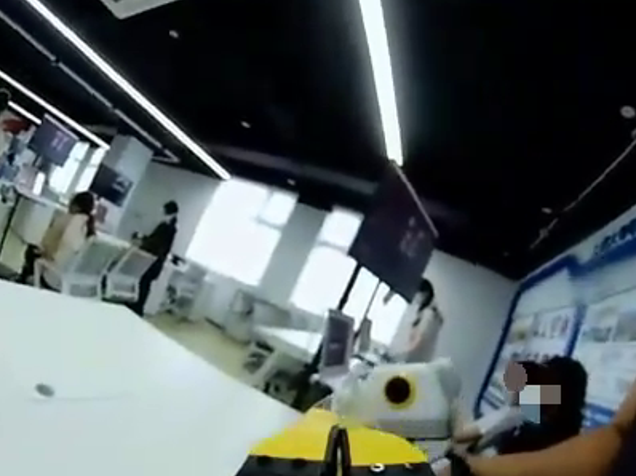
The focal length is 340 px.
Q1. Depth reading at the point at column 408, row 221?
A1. ~124 centimetres

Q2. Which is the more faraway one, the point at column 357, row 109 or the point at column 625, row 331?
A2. The point at column 357, row 109

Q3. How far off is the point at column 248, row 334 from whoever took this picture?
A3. ~457 centimetres

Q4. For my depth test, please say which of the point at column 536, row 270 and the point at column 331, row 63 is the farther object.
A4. The point at column 536, row 270

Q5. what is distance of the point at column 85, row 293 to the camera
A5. ~235 centimetres

